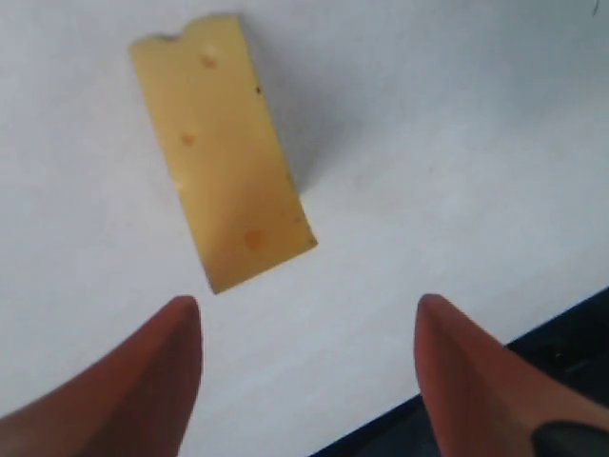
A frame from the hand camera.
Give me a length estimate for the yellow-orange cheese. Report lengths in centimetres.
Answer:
6.9 centimeters
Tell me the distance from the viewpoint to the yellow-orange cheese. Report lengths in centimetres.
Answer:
12.5 centimeters
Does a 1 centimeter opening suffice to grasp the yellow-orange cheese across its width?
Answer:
no
